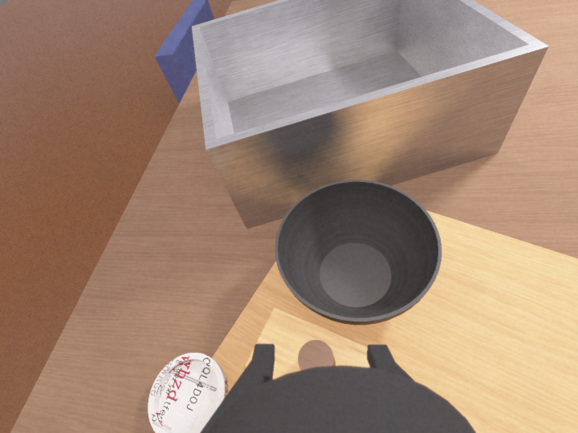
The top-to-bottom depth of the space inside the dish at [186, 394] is 0.006m.
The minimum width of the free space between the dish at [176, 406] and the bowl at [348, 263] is 0.074m.
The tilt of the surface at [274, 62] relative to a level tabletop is 90°.
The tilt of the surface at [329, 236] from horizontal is 53°.
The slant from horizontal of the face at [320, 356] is 0°.
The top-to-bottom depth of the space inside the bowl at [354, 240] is 0.049m.
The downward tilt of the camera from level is 53°.
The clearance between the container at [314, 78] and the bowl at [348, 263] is 0.021m.
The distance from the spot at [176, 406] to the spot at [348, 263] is 0.158m.
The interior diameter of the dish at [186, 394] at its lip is 0.045m.
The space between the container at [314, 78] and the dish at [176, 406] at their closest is 0.112m.
